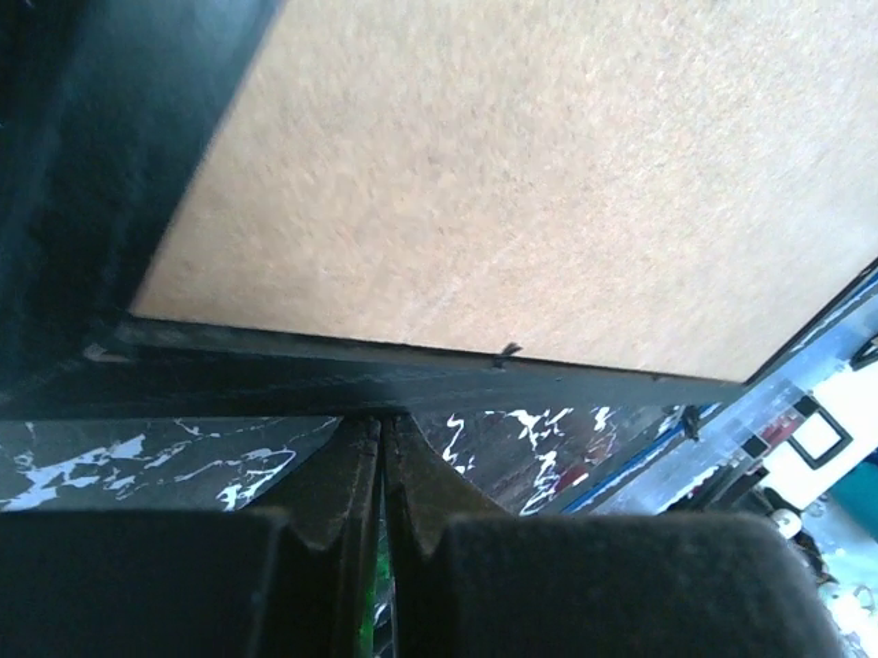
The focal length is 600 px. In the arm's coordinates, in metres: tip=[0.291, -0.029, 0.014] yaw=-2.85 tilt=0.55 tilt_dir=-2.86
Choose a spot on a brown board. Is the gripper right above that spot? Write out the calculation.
Brown board: pixel (594, 181)
Where the gripper would land: (378, 405)
Gap right in the picture ≈ 0.050 m
Gap up in the picture ≈ 0.052 m
Picture right, in the arm's axes = (cos(yaw), sin(yaw)) = (cos(-2.85), sin(-2.85)) = (-0.958, -0.287)
Picture up, in the arm's axes = (-sin(yaw), cos(yaw)) = (0.287, -0.958)
Move = gap right × picture right + gap up × picture up = 0.050 × (-0.958, -0.287) + 0.052 × (0.287, -0.958) = (-0.033, -0.064) m
Goal = tip + move = (0.291, -0.029) + (-0.033, -0.064) = (0.258, -0.093) m
Distance to move = √((-0.033)² + (-0.064)²) = 0.072 m
Lined up (within 0.02 m)? 0.072 ≥ 0.02, so no
